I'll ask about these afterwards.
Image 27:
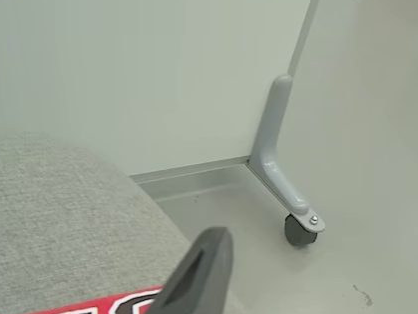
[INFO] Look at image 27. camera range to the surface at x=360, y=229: 99.5 cm
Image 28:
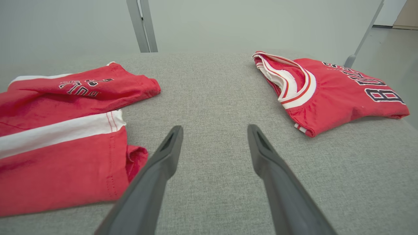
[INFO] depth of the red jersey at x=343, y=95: 23.0 cm
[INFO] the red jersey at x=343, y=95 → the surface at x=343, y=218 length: 16.9 cm
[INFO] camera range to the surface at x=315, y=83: 24.4 cm
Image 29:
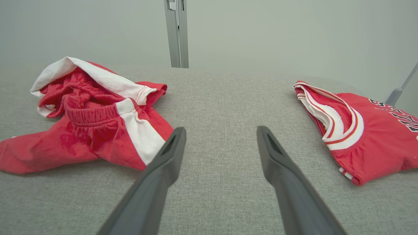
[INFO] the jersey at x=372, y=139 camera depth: 22.4 cm
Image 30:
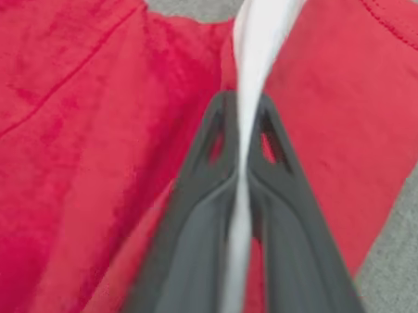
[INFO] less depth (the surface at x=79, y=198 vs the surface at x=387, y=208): the surface at x=79, y=198
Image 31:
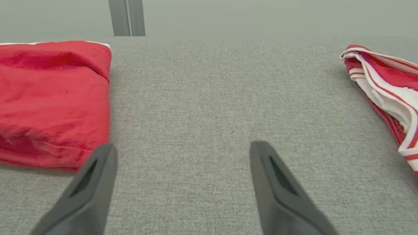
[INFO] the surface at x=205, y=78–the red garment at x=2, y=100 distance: 19.0 cm
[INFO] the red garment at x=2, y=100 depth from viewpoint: 24.2 cm
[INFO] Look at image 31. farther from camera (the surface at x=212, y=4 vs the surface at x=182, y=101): the surface at x=212, y=4
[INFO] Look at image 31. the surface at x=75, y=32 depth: 76.3 cm
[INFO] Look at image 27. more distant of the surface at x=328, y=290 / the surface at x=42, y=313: the surface at x=328, y=290
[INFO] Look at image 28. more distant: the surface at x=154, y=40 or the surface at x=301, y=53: the surface at x=154, y=40
